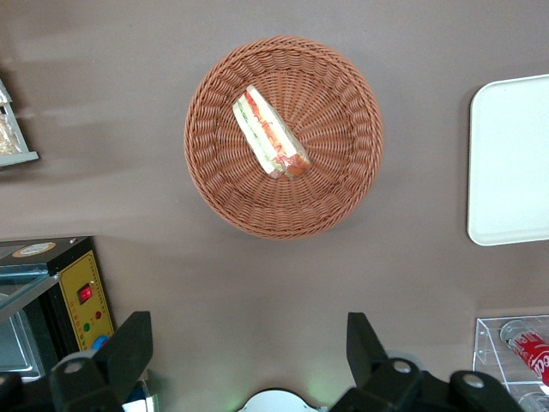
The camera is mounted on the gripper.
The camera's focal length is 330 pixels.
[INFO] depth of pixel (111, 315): 65.3 cm
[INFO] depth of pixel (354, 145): 51.9 cm
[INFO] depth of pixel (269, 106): 45.8 cm
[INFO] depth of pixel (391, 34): 48.8 cm
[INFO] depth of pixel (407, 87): 50.8 cm
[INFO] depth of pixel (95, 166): 56.8 cm
